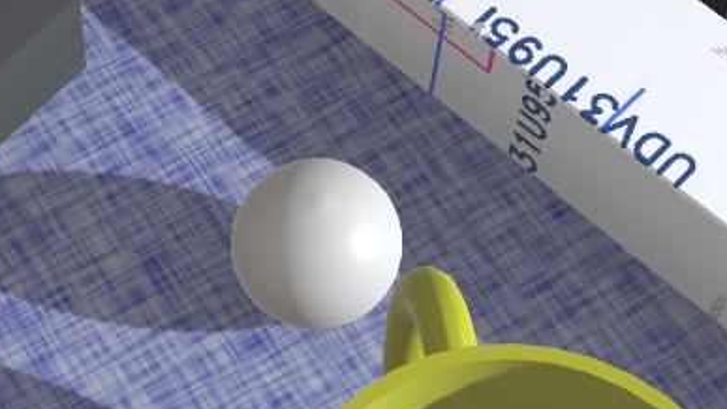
[INFO] depth of the ball at (316, 242): 45.0 centimeters
[INFO] the spot at (318, 299) depth (from camera): 45.5 centimeters
[INFO] the spot at (391, 391) depth: 35.0 centimeters
[INFO] the spot at (517, 308) depth: 48.8 centimeters
